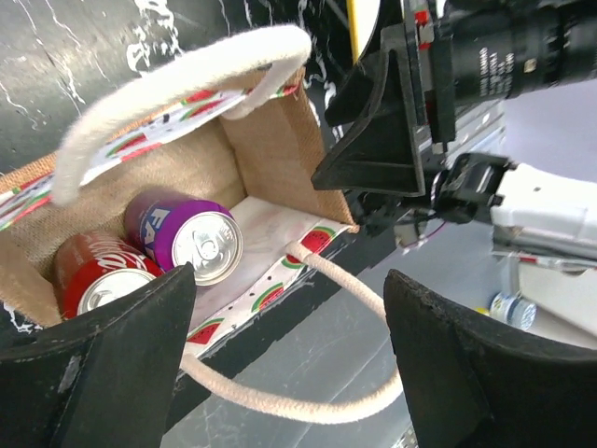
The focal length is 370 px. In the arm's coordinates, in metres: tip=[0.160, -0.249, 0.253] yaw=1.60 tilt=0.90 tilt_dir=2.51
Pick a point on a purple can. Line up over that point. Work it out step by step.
Purple can: at (189, 237)
Spot straight below the gripper: (174, 223)
Error right in the picture ≈ 0.008 m
Error up in the picture ≈ -0.009 m
Picture right, in the arm's axes = (cos(yaw), sin(yaw)) = (cos(1.60), sin(1.60)) = (-0.029, 1.000)
Picture up, in the arm's axes = (-sin(yaw), cos(yaw)) = (-1.000, -0.029)
Move = error right * picture right + error up * picture up = 0.008 * (-0.029, 1.000) + (-0.009) * (-1.000, -0.029) = (0.009, 0.008) m
Target = tip + move = (0.160, -0.249) + (0.009, 0.008) = (0.169, -0.241) m
Length of the move = sqrt(0.009^2 + 0.008^2) = 0.012 m
Lined up already (within 0.02 m)? 0.012 < 0.02, so yes
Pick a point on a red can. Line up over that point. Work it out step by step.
Red can: at (96, 277)
Spot straight below the gripper: (174, 223)
Error right in the picture ≈ -0.051 m
Error up in the picture ≈ -0.027 m
Picture right, in the arm's axes = (cos(yaw), sin(yaw)) = (cos(1.60), sin(1.60)) = (-0.029, 1.000)
Picture up, in the arm's axes = (-sin(yaw), cos(yaw)) = (-1.000, -0.029)
Move = error right * picture right + error up * picture up = -0.051 * (-0.029, 1.000) + (-0.027) * (-1.000, -0.029) = (0.028, -0.050) m
Target = tip + move = (0.160, -0.249) + (0.028, -0.050) = (0.188, -0.299) m
Length of the move = sqrt(0.028^2 + (-0.050)^2) = 0.057 m
Lined up already (within 0.02 m)? 0.057 >= 0.02, so no
